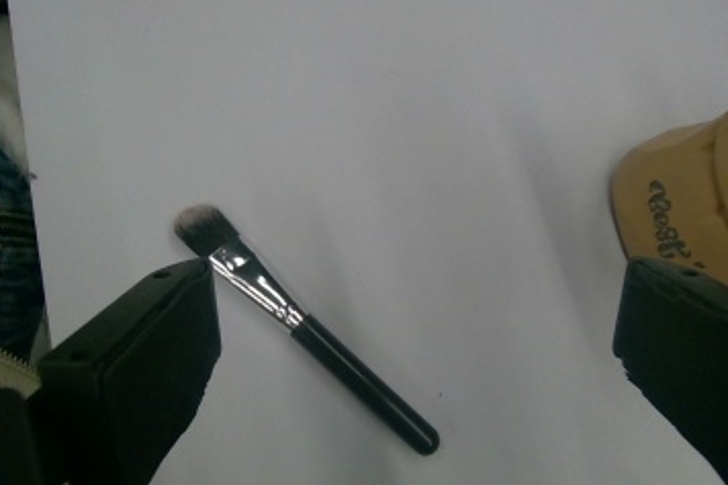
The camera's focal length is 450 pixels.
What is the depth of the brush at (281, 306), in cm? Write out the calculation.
Physical size ~ 13.9 cm
Edge pixels: (190, 215), (427, 452)
Apparent size = sqrt((427 - 190)**2 + (452 - 215)**2) = 335 px
Distance from the camera = focal length * physical size / apparent size = 450 * 13.9 / 335 = 18.7 cm
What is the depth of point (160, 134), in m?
0.20
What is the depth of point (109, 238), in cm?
18.5
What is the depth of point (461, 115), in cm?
21.9
